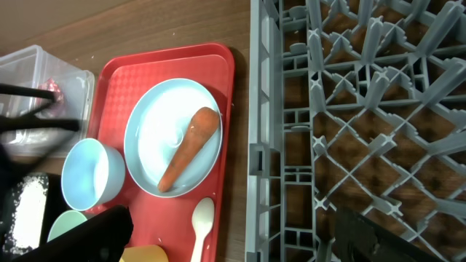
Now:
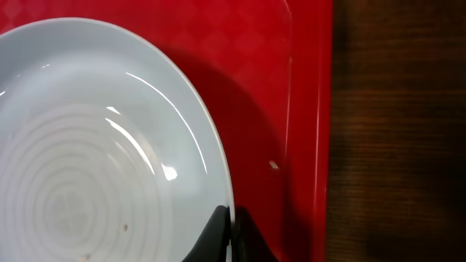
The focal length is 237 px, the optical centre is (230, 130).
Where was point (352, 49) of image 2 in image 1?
[248, 77]
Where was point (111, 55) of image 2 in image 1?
[176, 83]
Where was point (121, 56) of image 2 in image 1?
[179, 83]
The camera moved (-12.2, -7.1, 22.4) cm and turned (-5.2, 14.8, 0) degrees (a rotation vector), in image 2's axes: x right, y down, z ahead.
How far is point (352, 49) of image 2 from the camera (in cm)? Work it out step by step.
Same point in image 1: (248, 77)
Lens distortion: small
Without the rotation = (248, 77) rotated by (5.2, -14.8, 0) degrees = (186, 53)
Disparity in x = 186 - 352 = -166 px
Pixels from centre = 186 - 230 = -44 px
Depth = (focal length * move right - pixels from centre * move ahead) / disparity = (237 * (-12.2) - (-44) * 22.4) / (-166) = (-2891.4 - (-985.6)) / (-166) = -1905.8 / (-166) = 11.5 cm
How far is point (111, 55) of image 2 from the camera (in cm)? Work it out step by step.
Same point in image 1: (176, 83)
Lens distortion: small
Without the rotation = (176, 83) rotated by (5.2, -14.8, 0) degrees = (104, 54)
Disparity in x = 104 - 111 = -7 px, too small to triangulate
Depth ≈ 11.9 cm
